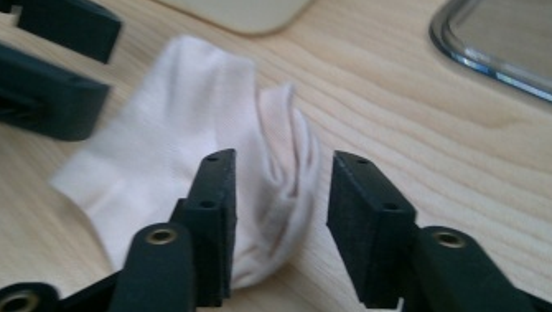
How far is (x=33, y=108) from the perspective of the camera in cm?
10.6

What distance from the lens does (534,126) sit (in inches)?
6.36

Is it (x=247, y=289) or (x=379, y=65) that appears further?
(x=379, y=65)

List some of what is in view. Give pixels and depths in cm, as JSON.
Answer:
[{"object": "sock", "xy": [178, 126], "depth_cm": 13.0}]

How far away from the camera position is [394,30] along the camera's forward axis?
20.2 cm

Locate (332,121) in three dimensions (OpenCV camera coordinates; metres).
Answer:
(0.025, -0.016, 0.168)

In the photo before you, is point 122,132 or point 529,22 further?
point 529,22

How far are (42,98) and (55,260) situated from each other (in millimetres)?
66

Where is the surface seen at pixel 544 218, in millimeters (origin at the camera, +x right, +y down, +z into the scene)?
(99, 23, 137)

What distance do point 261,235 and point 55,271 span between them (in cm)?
8.9

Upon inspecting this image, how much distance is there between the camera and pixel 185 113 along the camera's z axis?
0.130 m

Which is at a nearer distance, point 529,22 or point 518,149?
point 518,149

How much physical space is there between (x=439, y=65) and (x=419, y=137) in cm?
4.9

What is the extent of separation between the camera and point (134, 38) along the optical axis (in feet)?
0.685

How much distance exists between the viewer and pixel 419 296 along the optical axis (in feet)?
0.225

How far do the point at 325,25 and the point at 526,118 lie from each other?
0.109 meters

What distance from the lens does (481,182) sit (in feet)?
0.482

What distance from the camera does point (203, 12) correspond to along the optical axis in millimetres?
205
